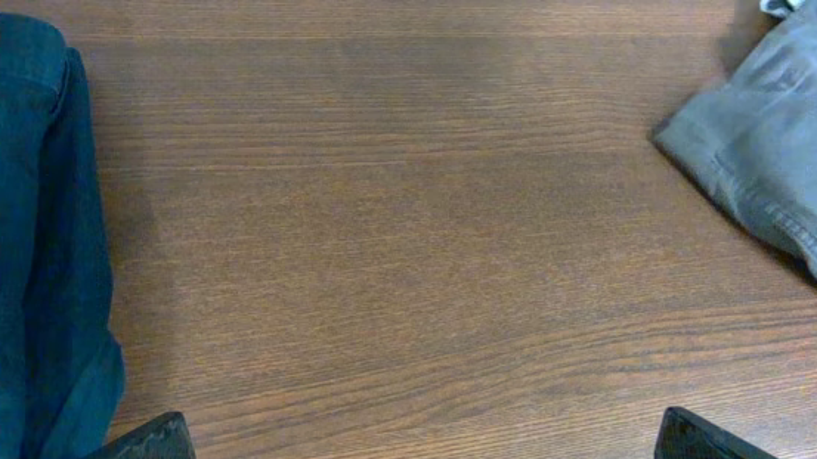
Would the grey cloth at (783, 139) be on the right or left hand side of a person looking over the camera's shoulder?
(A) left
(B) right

B

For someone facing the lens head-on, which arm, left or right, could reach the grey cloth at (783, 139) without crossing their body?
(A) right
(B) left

B

